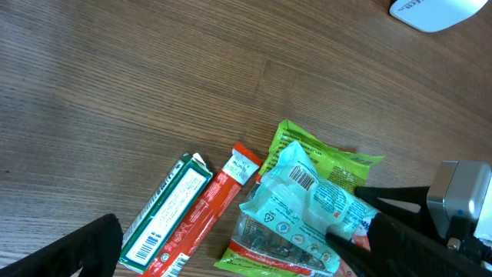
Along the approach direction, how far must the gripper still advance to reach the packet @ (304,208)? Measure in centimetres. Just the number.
10.6

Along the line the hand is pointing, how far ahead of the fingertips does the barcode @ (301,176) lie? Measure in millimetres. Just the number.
117

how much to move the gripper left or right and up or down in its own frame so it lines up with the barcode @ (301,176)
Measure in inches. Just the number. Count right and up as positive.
2.0, -2.3

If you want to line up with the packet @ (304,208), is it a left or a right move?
right

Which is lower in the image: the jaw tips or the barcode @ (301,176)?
the jaw tips

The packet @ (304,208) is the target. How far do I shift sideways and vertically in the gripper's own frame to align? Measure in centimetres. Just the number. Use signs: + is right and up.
5.4, -8.5

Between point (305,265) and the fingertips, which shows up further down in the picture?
point (305,265)

